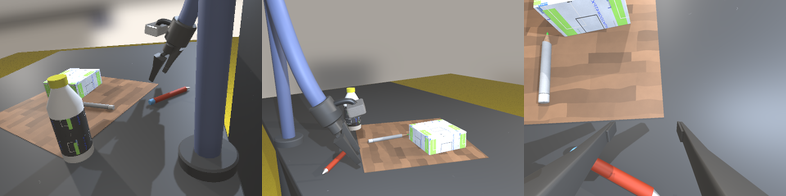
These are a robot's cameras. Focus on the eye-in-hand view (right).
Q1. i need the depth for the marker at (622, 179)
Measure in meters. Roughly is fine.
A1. Looks like 0.12 m.

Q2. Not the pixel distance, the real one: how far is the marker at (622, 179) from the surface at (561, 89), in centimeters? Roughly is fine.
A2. I'd say 17 cm.

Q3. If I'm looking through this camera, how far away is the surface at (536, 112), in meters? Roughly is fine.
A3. The surface at (536, 112) sits about 0.15 m away.

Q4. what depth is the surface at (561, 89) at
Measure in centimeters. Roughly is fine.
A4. The depth is 16 cm.

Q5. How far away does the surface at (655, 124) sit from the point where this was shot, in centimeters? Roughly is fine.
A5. The surface at (655, 124) sits about 15 cm away.

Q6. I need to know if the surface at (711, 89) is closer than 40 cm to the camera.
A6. yes

